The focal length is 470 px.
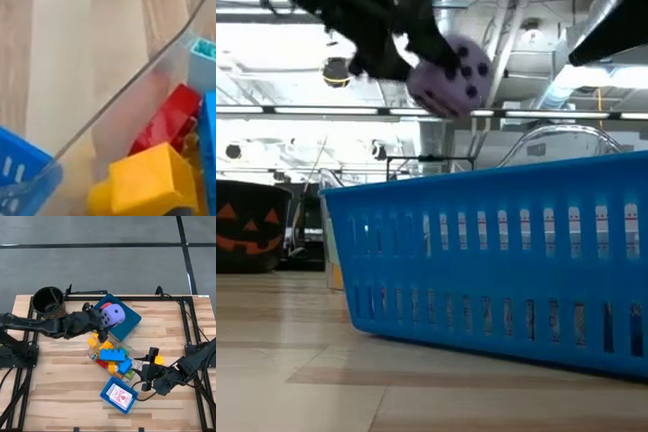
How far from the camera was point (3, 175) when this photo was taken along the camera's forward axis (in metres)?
0.265

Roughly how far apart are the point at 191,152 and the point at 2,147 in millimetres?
110

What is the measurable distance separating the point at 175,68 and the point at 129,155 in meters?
0.067

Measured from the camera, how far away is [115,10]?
1.379 ft

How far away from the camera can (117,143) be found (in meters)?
0.284

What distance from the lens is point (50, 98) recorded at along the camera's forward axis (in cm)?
34.7

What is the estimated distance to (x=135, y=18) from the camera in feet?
1.380

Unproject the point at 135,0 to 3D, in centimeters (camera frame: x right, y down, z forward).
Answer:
(2.5, -9.4, 43.5)

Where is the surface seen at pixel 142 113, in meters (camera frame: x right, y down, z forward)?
(0.021, 0.003, 0.296)

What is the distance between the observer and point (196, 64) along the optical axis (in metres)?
0.319

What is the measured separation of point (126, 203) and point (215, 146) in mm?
60

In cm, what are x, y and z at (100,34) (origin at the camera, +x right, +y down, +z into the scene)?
(-0.4, -5.8, 39.7)

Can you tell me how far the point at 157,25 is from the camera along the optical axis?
421mm

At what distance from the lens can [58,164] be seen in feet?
0.744

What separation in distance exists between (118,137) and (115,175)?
0.022 meters

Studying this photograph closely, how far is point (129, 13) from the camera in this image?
42.3 centimetres
